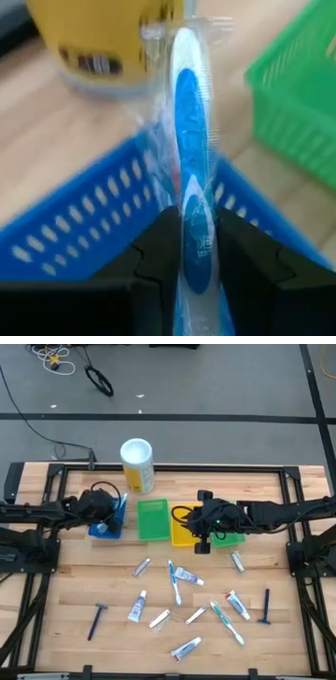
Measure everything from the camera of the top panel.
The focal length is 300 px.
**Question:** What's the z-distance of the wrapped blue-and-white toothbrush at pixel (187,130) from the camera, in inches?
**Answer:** 3.9 in or so.

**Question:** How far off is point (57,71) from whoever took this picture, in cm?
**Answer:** 22.6 cm from the camera.

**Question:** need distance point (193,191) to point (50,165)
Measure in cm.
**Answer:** Just about 12.8 cm.

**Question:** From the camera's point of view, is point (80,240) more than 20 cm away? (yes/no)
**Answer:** No.

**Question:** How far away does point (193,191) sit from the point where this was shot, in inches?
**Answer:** 3.8 in or so.

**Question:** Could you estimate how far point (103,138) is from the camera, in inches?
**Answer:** The camera is 7.9 in from point (103,138).

